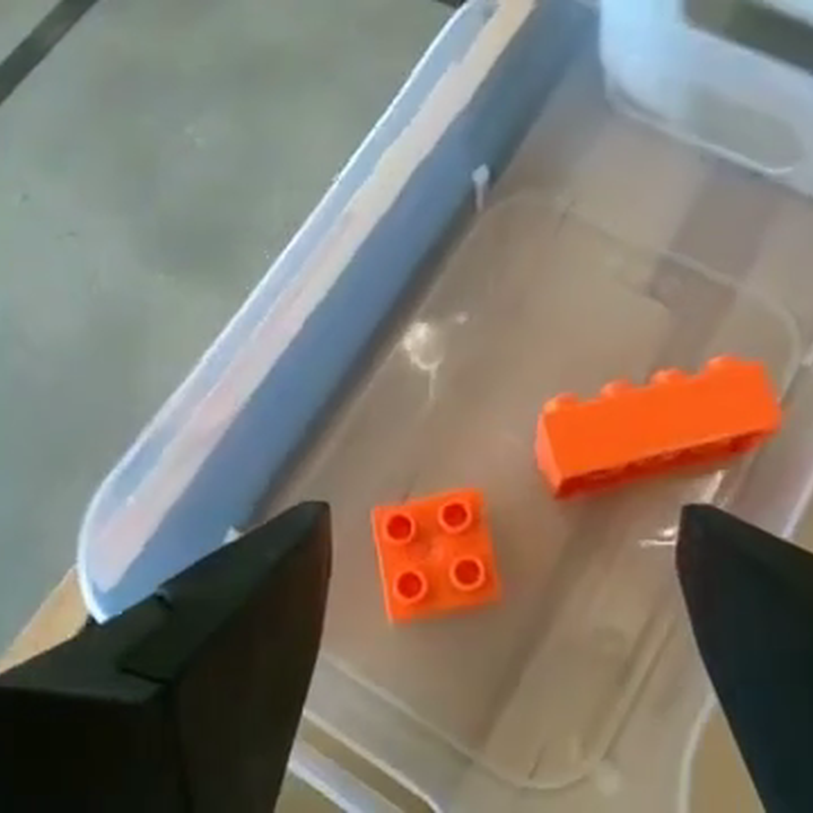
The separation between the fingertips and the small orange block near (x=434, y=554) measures 9.7 cm.
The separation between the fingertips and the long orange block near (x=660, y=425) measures 10.3 cm.
